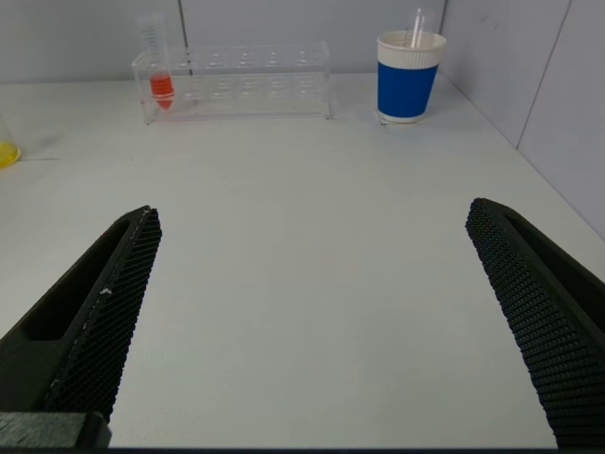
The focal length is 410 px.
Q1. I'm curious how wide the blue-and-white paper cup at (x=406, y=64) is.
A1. Approx. 6.2 cm.

